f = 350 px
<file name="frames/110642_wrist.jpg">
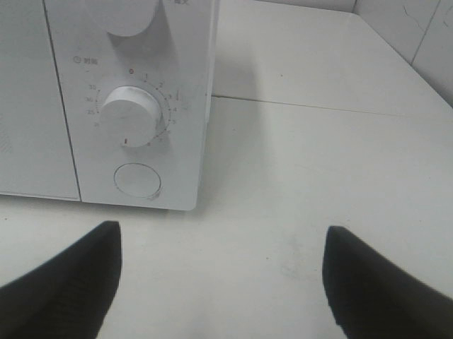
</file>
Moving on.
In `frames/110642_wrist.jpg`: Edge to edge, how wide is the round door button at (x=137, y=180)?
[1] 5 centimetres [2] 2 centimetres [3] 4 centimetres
3
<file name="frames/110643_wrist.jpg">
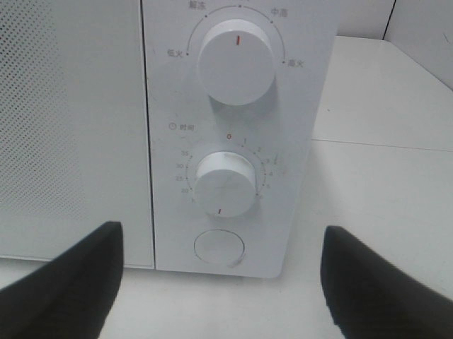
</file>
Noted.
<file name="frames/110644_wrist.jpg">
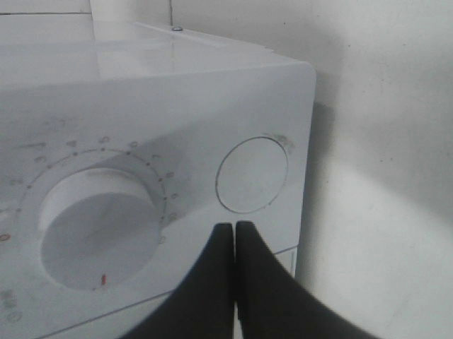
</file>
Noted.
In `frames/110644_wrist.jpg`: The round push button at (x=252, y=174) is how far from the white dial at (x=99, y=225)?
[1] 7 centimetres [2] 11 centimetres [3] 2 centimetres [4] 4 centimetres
1
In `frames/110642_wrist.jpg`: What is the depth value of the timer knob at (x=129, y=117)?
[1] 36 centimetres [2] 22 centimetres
2
